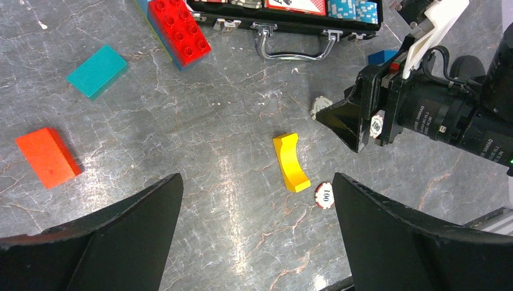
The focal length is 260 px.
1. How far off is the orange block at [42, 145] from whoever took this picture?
Close to 232 millimetres.
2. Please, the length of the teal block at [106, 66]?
I make the teal block at [106, 66] about 49 millimetres.
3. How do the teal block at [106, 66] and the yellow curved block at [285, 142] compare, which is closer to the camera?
It looks like the teal block is nearer.
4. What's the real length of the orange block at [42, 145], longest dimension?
It comes to about 50 millimetres.
